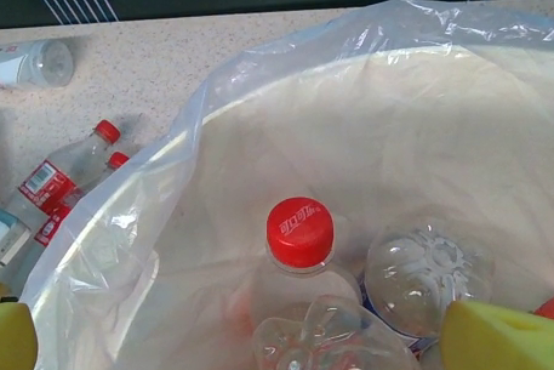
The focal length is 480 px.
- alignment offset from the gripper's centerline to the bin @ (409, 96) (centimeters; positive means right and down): [+7, -1]
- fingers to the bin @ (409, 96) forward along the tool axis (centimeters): 11
